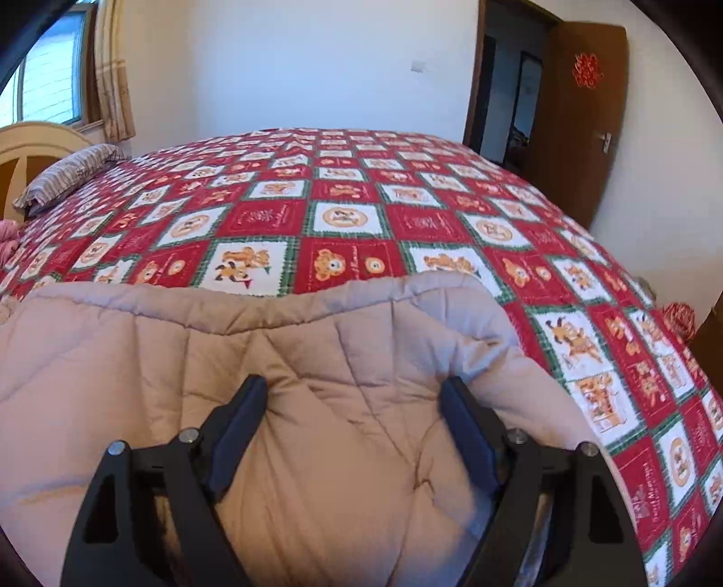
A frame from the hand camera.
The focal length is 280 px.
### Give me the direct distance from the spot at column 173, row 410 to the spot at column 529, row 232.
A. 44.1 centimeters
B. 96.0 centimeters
A

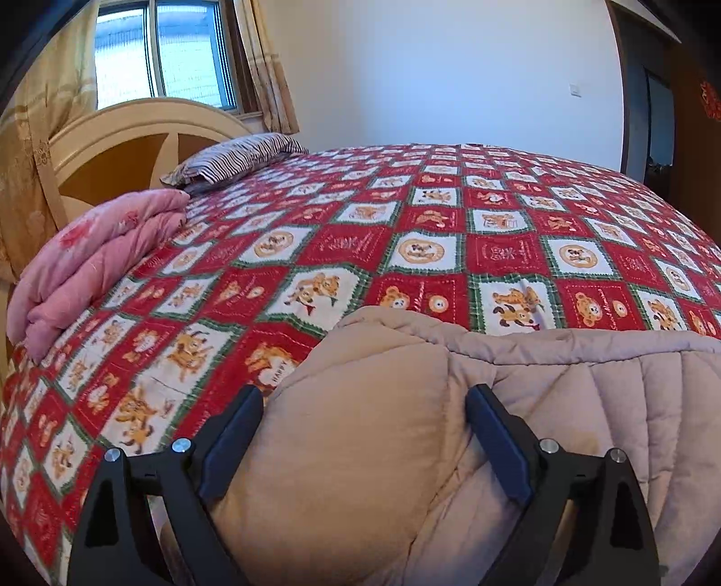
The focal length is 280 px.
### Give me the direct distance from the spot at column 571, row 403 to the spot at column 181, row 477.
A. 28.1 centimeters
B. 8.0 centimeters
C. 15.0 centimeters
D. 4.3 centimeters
C

